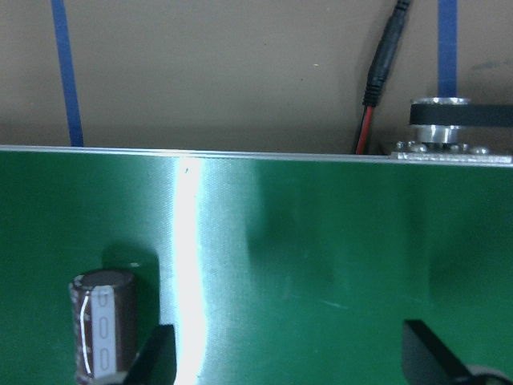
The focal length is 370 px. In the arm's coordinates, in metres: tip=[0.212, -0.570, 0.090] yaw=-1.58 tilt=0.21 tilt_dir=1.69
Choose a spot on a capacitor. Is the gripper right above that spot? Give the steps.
Capacitor: at (102, 294)
Going straight down, the gripper lands at: (291, 311)
Error right in the image ≈ -0.085 m
Error up in the image ≈ 0.012 m
Image right, in the arm's axes = (cos(yaw), sin(yaw)) = (cos(-1.58), sin(-1.58)) = (-0.009, -1.000)
Image up, in the arm's axes = (-sin(yaw), cos(yaw)) = (1.000, -0.009)
Move = error right × image right + error up × image up = -0.085 × (-0.009, -1.000) + 0.012 × (1.000, -0.009) = (0.013, 0.085) m
New position = tip + move = (0.212, -0.570) + (0.013, 0.085) = (0.225, -0.485) m
Distance to move = √(0.013² + 0.085²) = 0.086 m
Lined up (within 0.02 m)? 0.086 ≥ 0.02, so no
